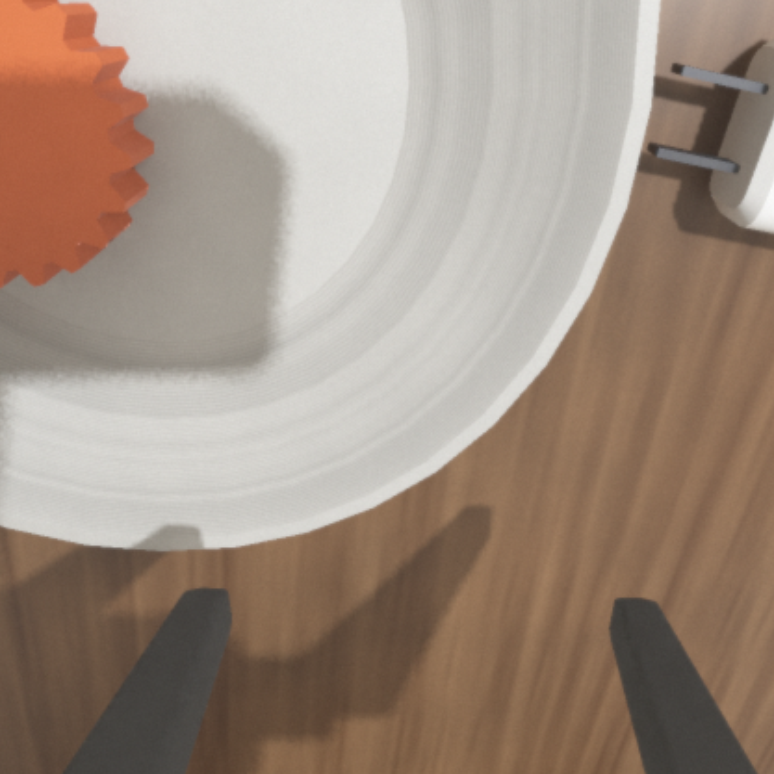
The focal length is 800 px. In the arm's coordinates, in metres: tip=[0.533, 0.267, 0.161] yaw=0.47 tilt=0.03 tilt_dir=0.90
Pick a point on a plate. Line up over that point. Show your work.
Plate: pixel (301, 258)
Going straight down, the gripper lands at: (419, 431)
Error right in the picture ≈ -0.024 m
Error up in the picture ≈ 0.039 m
Picture right, in the arm's axes = (cos(yaw), sin(yaw)) = (cos(0.47), sin(0.47)) = (0.892, 0.453)
Picture up, in the arm's axes = (-sin(yaw), cos(yaw)) = (-0.453, 0.892)
Move = error right * picture right + error up * picture up = -0.024 * (0.892, 0.453) + 0.039 * (-0.453, 0.892) = (-0.039, 0.024) m
New position = tip + move = (0.533, 0.267) + (-0.039, 0.024) = (0.494, 0.291) m
Distance to move = sqrt((-0.039)^2 + 0.024^2) = 0.046 m
Lined up before the move (within 0.02 m)? 0.046 >= 0.02, so no
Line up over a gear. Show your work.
Gear: pixel (41, 134)
Going straight down, the gripper lands at: (419, 431)
Error right in the picture ≈ -0.063 m
Error up in the picture ≈ 0.062 m
Picture right, in the arm's axes = (cos(yaw), sin(yaw)) = (cos(0.47), sin(0.47)) = (0.892, 0.453)
Picture up, in the arm's axes = (-sin(yaw), cos(yaw)) = (-0.453, 0.892)
Move = error right * picture right + error up * picture up = -0.063 * (0.892, 0.453) + 0.062 * (-0.453, 0.892) = (-0.084, 0.027) m
New position = tip + move = (0.533, 0.267) + (-0.084, 0.027) = (0.449, 0.294) m
Distance to move = sqrt((-0.084)^2 + 0.027^2) = 0.088 m
Lined up before the move (within 0.02 m)? 0.088 >= 0.02, so no
